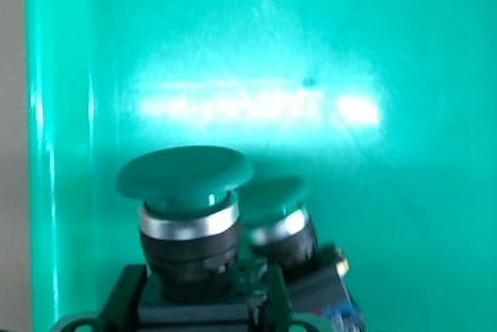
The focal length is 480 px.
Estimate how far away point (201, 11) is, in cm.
22.8
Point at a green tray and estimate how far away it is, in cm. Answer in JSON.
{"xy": [362, 9], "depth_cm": 22.7}
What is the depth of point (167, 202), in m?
0.134
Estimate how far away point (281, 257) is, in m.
0.196
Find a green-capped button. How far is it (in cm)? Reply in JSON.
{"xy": [179, 182], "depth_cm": 13.7}
